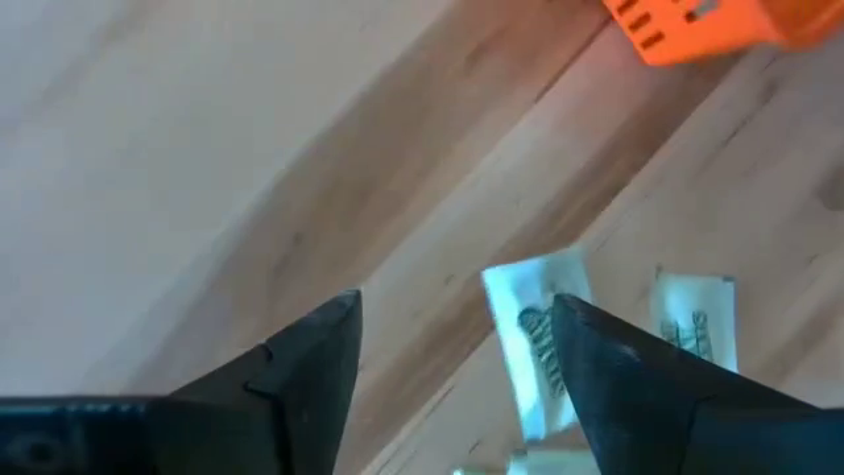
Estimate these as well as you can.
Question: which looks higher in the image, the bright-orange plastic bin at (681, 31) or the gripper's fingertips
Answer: the bright-orange plastic bin at (681, 31)

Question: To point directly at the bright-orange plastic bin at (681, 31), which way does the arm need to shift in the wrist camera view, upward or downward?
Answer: up

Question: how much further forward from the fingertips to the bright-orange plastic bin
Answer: about 40 mm

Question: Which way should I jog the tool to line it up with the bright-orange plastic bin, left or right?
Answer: right

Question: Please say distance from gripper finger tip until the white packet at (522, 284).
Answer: about 45 mm

